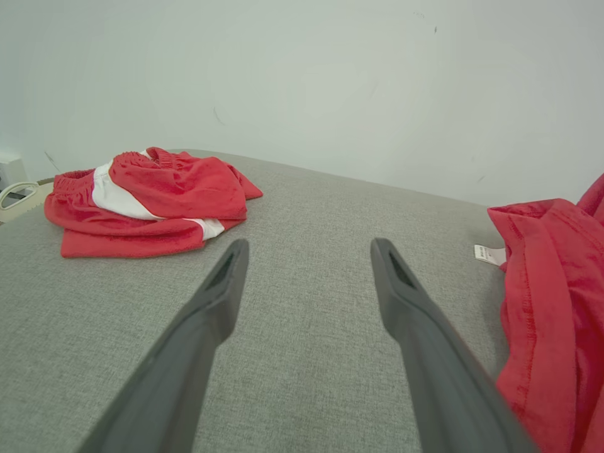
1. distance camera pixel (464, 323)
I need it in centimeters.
Somewhere near 23.4 centimeters.
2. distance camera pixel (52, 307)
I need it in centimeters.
Somewhere near 20.7 centimeters.
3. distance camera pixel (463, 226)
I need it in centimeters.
Somewhere near 36.2 centimeters.
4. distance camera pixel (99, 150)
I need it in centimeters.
Somewhere near 68.2 centimeters.
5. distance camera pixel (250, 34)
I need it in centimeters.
Somewhere near 53.8 centimeters.
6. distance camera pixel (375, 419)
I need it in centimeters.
Somewhere near 17.5 centimeters.
